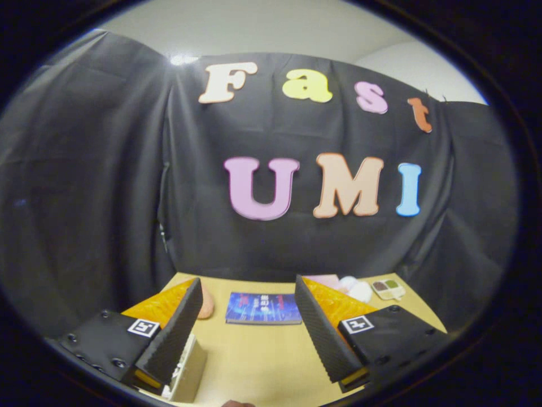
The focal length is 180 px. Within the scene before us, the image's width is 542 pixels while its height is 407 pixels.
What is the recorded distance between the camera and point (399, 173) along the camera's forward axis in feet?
2.614

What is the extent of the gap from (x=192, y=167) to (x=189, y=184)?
9.5 cm

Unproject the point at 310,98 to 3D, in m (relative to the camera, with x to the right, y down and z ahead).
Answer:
(0.207, -0.589, 0.761)

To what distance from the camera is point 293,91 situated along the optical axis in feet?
2.486

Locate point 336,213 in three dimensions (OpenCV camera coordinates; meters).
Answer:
(0.308, 0.050, 0.827)

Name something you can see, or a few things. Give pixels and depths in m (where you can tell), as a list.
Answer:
- small cream tray (388, 289): 0.641 m
- ceiling light (183, 59)
- dark blue book (263, 308): 0.541 m
- light wooden table (253, 356)
- black cloth (84, 198)

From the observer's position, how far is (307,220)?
83.3 centimetres

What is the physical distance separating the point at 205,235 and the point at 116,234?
0.440m

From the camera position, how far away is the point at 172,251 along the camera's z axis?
2.795 feet

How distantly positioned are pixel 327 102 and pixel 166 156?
855 millimetres

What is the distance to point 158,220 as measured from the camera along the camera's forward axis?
2.640 ft

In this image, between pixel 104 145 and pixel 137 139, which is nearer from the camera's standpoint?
pixel 104 145

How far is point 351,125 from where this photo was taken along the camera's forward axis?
777mm

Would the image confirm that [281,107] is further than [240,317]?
Yes

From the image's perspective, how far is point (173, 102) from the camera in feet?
2.438

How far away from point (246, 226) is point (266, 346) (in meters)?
0.590

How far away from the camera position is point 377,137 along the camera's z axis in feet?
2.553
